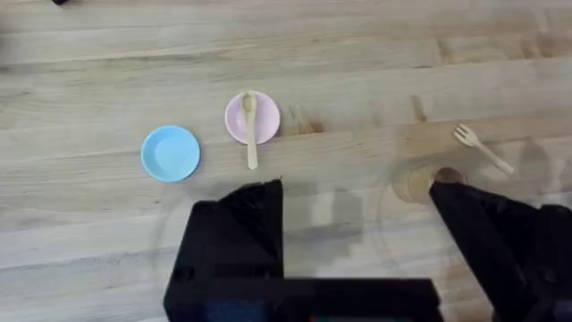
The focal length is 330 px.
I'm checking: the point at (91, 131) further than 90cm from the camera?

No

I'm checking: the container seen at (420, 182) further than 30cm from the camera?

Yes

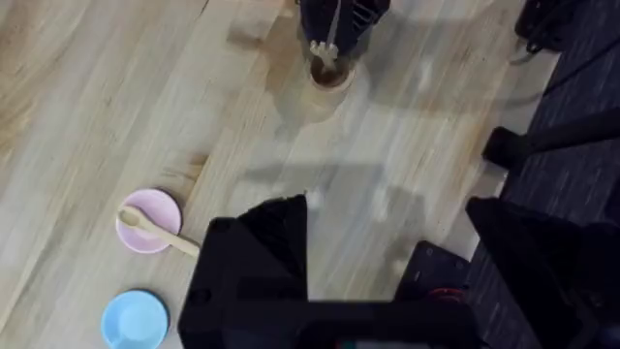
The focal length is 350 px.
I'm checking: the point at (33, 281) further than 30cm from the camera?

Yes

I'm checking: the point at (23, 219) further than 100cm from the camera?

No

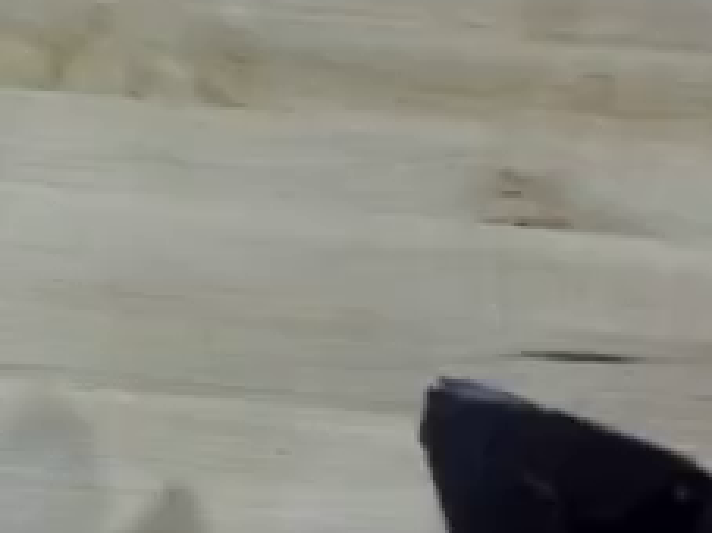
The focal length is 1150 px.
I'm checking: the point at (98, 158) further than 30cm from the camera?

Yes

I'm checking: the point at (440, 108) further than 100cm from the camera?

No

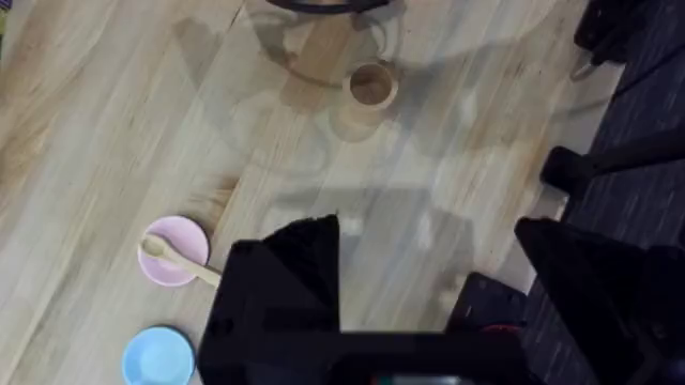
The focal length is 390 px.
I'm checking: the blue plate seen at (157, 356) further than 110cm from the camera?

No

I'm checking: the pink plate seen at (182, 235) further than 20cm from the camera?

Yes

